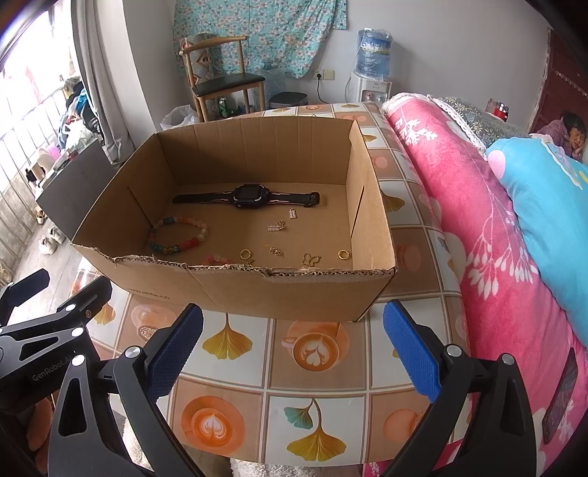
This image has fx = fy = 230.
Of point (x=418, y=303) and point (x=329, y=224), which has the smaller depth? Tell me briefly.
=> That's point (x=418, y=303).
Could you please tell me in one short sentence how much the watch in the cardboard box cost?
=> I'm sorry, but the photo can't show what the watch cost.
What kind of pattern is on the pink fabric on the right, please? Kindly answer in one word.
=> Floral
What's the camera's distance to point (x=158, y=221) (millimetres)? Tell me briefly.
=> Close to 302 millimeters.
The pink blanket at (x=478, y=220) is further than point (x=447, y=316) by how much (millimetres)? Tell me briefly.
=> Around 59 millimeters deeper.
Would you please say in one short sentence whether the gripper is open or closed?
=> The gripper is open.
